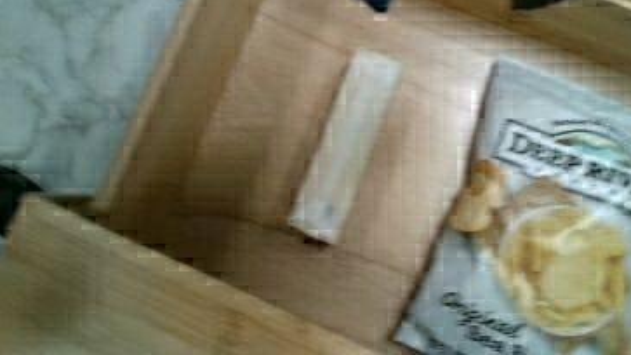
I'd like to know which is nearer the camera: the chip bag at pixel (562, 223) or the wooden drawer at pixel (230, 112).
the chip bag
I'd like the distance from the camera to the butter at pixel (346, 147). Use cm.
31.9 centimetres
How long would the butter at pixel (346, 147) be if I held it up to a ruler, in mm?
117 millimetres
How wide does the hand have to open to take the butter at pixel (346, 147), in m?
0.030 metres
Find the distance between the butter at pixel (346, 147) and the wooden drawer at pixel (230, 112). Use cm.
9.0 centimetres
